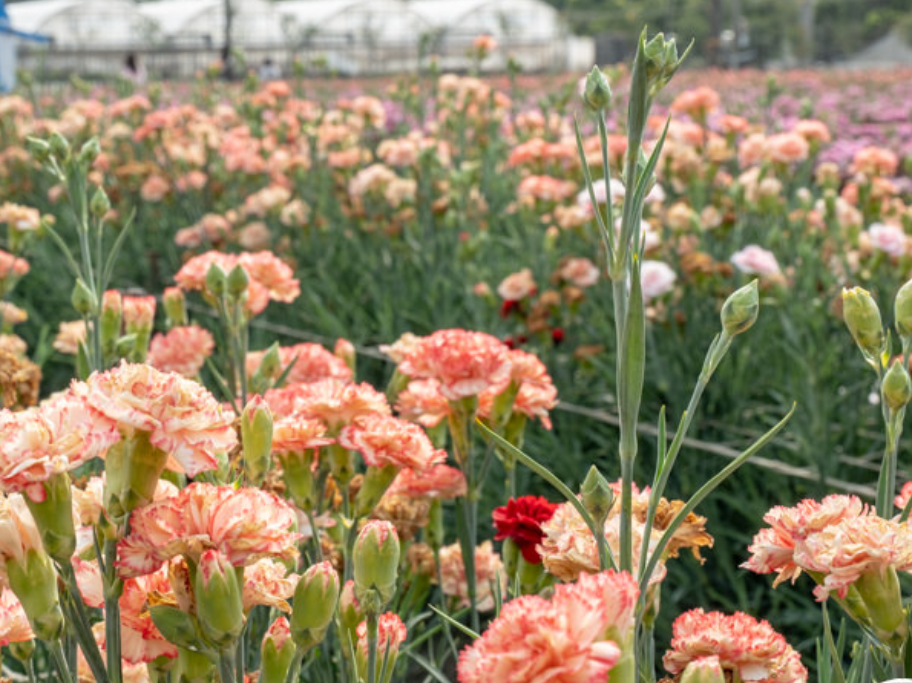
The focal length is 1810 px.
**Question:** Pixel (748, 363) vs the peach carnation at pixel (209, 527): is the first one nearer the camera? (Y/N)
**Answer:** N

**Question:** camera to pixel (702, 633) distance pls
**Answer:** roughly 0.623 m

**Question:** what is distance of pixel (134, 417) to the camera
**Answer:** roughly 0.619 m

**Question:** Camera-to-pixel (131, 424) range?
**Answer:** roughly 0.620 m

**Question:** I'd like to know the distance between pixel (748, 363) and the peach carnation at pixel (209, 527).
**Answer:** roughly 0.289 m

